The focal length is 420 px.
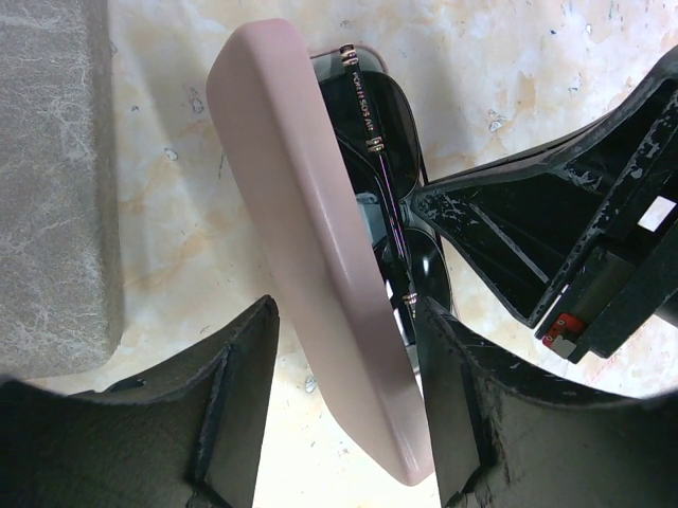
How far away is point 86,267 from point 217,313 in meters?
0.063

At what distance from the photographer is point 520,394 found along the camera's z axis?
64 mm

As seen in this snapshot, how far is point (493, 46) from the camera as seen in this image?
21.9 centimetres

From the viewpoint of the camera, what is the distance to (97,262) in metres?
0.147

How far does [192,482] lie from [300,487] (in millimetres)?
172

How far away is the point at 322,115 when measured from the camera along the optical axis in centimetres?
11.9

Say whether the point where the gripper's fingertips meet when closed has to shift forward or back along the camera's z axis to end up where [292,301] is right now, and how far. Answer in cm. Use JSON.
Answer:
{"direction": "forward", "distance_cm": 3.0}

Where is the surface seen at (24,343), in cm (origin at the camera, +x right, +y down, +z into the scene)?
(-11.1, 3.1, 14.2)

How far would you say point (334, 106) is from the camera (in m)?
0.172

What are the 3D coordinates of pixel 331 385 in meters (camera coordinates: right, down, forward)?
(-0.006, 0.056, 0.176)

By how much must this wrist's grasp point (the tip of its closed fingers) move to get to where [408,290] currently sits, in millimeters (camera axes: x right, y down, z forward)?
(28, -3, 36)

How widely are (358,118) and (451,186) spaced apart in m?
0.048

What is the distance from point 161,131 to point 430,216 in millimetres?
123

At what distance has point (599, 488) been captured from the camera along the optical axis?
0.046 metres

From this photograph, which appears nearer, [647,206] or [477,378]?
[477,378]

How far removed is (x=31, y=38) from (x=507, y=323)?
0.255m

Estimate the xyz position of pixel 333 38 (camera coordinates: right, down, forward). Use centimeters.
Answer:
(-0.5, -10.2, 19.4)

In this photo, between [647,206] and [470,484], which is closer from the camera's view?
[470,484]

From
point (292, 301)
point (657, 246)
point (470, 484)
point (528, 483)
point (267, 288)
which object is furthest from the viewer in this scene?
point (267, 288)

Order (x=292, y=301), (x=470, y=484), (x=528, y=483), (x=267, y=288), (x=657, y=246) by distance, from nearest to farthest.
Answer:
(x=528, y=483) < (x=470, y=484) < (x=657, y=246) < (x=292, y=301) < (x=267, y=288)

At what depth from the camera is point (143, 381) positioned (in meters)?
0.076

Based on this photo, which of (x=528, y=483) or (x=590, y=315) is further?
(x=590, y=315)

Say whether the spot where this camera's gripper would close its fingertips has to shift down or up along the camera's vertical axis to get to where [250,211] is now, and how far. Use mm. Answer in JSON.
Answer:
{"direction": "up", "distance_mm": 39}

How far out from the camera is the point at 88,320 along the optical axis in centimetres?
14.8

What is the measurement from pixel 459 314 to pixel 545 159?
121 millimetres

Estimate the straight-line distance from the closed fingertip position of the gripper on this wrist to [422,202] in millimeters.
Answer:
63

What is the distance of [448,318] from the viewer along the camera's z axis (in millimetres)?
120
